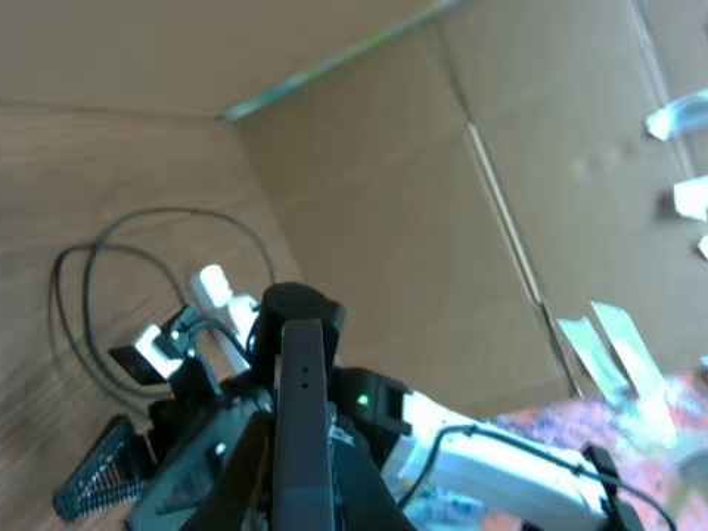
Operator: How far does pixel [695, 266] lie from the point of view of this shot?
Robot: Approximately 92.9 centimeters.
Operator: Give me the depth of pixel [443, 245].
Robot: Approximately 99.9 centimeters.
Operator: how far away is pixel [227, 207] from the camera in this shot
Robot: Approximately 86.3 centimeters.
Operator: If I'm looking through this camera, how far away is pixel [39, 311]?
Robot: Approximately 43.0 centimeters.
